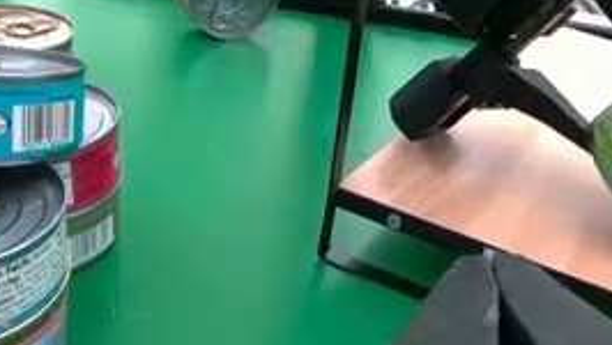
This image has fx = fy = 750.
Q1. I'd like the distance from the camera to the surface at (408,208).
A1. It's 34.8 centimetres away.

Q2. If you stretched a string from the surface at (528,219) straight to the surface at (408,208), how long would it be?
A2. They're about 6.0 centimetres apart.

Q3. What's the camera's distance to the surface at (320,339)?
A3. Maybe 33.5 centimetres.

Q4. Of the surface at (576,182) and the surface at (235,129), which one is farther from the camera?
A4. Farther: the surface at (235,129)

